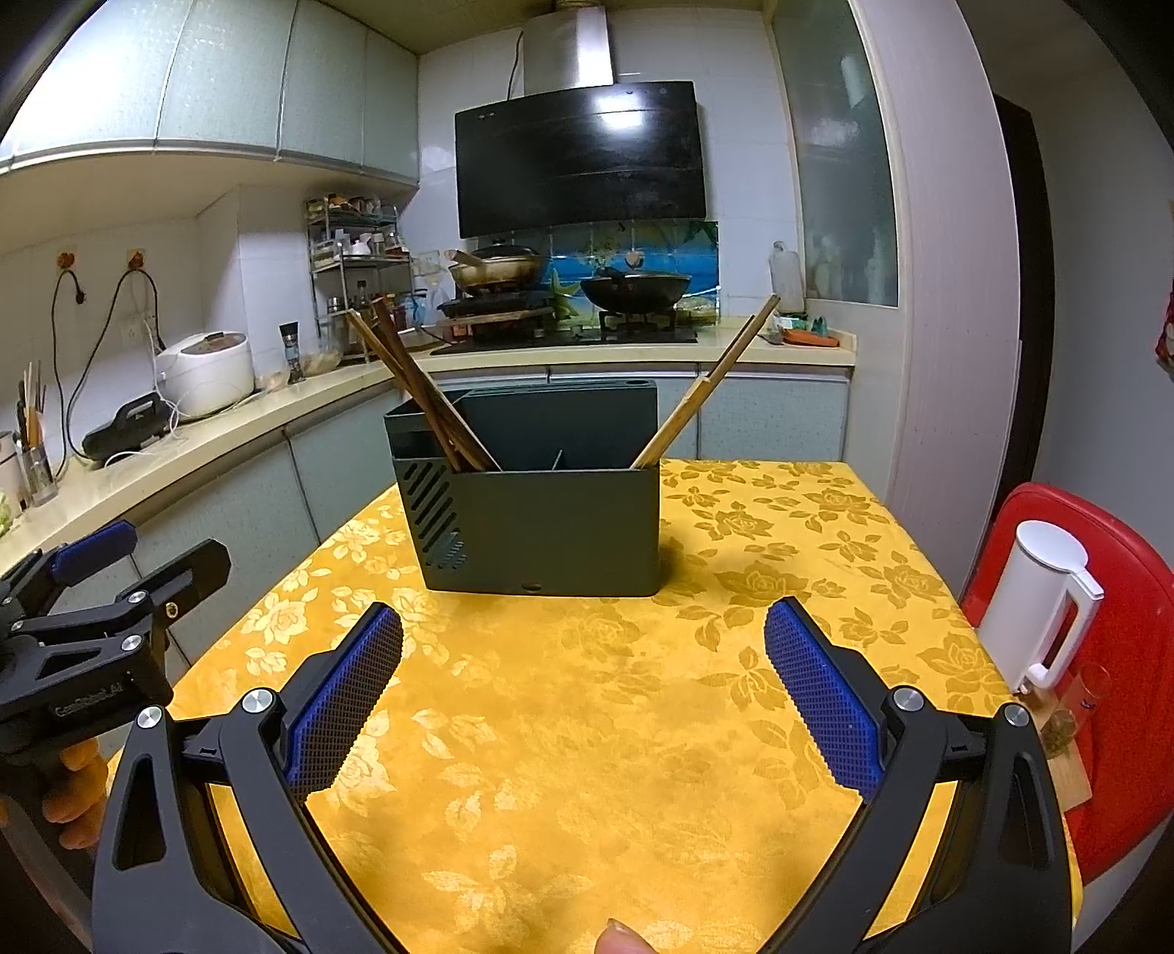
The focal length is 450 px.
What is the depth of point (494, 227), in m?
1.357
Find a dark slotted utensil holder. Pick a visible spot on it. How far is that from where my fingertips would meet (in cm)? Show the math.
Where the fingertips would meet: at (586, 607), depth: about 12.9 cm
Dark slotted utensil holder: at (564, 521), depth: about 34.2 cm
Ahead = object depth - fingertip depth = 34.2 - 12.9 = 21.3 cm
Right of the fingertips: about -1.5 cm
Down from the fingertips: about -0.7 cm
Straight-line distance = sqrt(ahead^2 + right^2 + down^2) = sqrt(21.3^2 + (-1.5)^2 + (-0.7)^2) = 21.4 cm
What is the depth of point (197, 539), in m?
0.569
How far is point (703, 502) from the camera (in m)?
0.513
